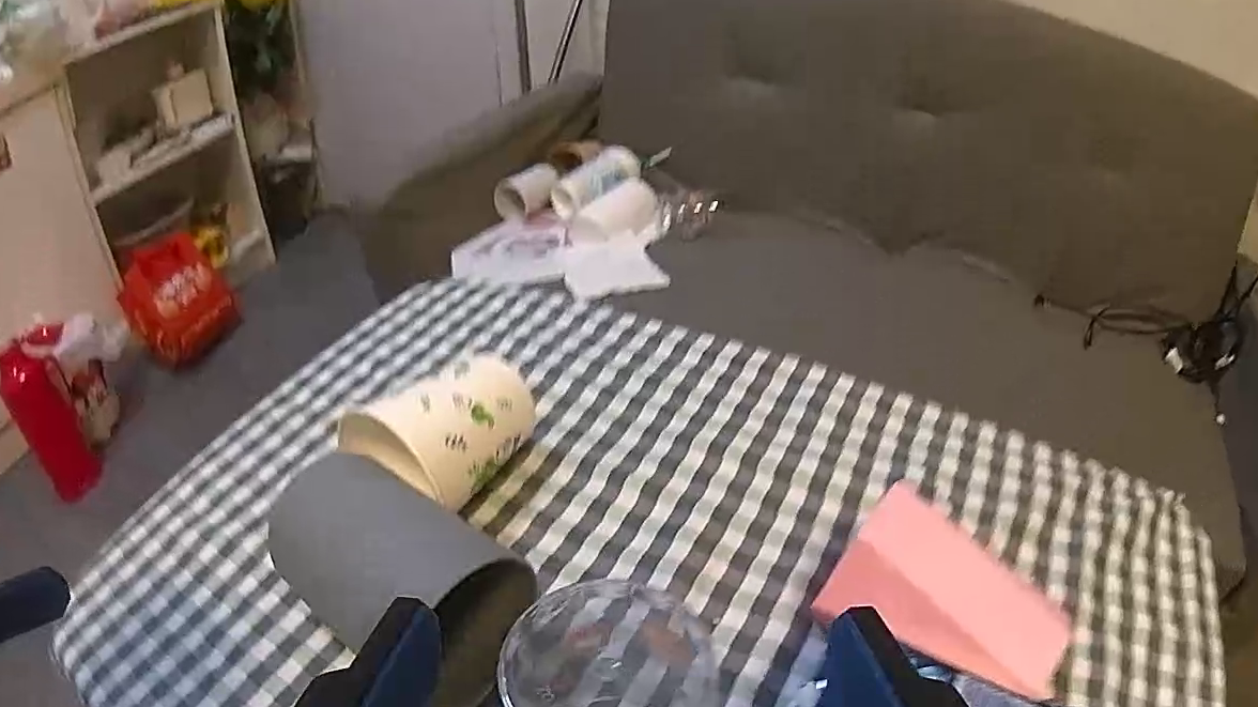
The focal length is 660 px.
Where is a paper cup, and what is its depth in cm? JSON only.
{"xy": [449, 430], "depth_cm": 28.2}
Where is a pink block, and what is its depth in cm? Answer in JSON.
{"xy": [948, 599], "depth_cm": 21.5}
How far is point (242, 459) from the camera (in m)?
0.343
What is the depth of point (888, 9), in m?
0.814
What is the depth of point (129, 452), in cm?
108.0
